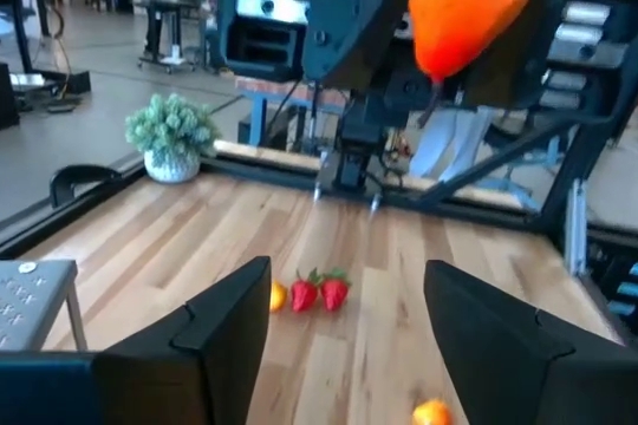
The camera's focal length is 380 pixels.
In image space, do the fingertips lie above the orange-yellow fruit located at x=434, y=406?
yes
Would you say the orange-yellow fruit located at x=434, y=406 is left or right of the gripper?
right
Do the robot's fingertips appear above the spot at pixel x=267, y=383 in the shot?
yes
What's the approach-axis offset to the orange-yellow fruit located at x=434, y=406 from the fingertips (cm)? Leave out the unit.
14.6
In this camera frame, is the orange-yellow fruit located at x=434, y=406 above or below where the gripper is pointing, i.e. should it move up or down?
down
